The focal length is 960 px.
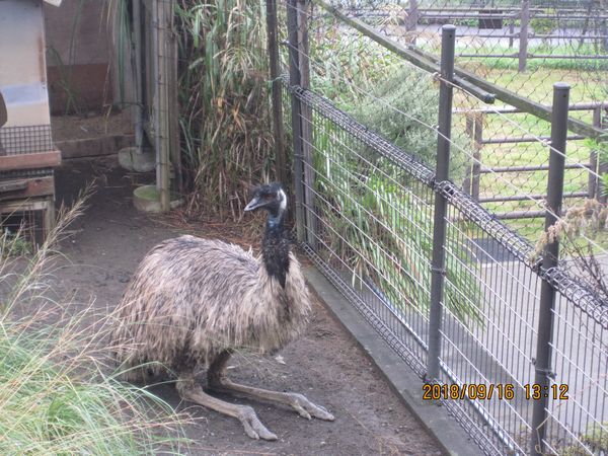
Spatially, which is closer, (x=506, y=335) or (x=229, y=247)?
(x=506, y=335)

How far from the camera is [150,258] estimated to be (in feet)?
15.9

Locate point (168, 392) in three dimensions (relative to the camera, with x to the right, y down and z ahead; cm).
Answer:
(-69, 84, 491)

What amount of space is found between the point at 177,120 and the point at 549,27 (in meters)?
3.80

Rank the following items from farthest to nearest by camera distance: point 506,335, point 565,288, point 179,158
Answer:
point 179,158, point 506,335, point 565,288

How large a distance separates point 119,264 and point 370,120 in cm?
193

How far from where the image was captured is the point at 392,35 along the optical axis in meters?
6.50

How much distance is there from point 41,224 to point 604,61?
13.7ft

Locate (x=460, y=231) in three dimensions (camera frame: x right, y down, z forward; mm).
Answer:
(693, 16, 4246)

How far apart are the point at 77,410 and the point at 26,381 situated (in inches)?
9.4

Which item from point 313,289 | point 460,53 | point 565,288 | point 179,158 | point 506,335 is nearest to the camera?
point 565,288

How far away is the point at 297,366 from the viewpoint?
5.24 metres

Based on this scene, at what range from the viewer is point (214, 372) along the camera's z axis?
4.85 metres

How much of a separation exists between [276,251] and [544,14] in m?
1.58

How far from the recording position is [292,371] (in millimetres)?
5184

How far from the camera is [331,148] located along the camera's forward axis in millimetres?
6000

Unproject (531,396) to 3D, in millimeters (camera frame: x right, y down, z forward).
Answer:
(920, 682, 3879)

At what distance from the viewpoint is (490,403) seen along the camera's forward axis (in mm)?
4602

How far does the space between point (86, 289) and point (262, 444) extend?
2028 mm

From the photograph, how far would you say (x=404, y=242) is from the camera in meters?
5.10

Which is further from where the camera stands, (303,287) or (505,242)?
(303,287)

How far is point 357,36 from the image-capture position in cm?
715

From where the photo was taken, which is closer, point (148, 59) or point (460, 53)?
point (460, 53)
